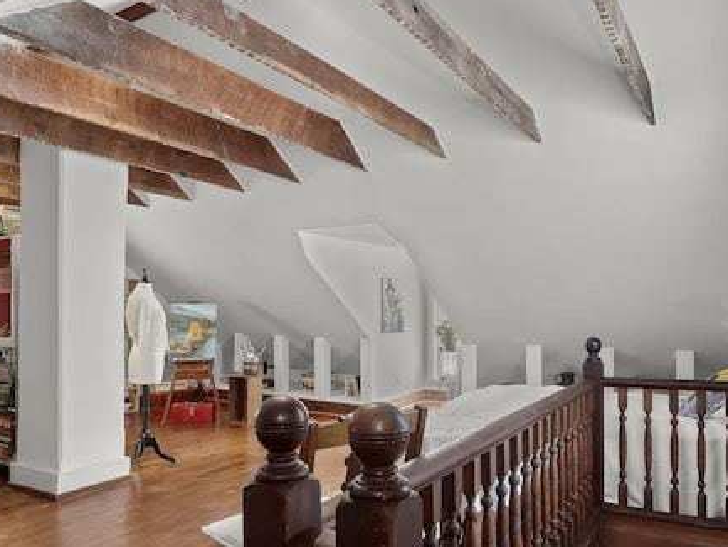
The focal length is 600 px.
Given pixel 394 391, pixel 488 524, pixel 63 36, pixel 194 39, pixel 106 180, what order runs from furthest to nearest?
pixel 394 391, pixel 106 180, pixel 194 39, pixel 63 36, pixel 488 524

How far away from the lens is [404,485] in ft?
2.71

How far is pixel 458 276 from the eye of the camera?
5148 millimetres

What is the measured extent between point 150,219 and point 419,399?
3948 millimetres

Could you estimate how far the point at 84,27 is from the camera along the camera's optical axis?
8.66 feet

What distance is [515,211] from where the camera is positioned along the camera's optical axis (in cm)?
429

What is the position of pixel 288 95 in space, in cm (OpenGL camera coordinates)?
(-50, 118, -413)

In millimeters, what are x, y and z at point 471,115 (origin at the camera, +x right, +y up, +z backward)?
(673, 975, -3788)

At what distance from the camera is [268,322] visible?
7615 mm

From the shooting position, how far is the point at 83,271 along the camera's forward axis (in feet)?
13.7

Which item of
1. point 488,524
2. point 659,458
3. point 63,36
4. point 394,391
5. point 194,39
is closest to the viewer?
point 488,524

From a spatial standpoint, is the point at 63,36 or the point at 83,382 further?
the point at 83,382

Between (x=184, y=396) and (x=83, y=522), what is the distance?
3957mm

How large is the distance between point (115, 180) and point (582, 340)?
13.1 ft

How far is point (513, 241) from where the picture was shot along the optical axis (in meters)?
4.56

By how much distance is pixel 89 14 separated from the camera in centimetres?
268

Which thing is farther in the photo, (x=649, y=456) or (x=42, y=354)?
(x=42, y=354)

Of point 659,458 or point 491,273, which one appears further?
point 491,273

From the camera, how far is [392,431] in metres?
0.79

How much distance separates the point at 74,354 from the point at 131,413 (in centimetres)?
333

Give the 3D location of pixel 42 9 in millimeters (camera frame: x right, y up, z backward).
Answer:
(-1246, 1023, -2462)

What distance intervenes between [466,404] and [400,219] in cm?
172

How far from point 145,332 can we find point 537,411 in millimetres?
3877
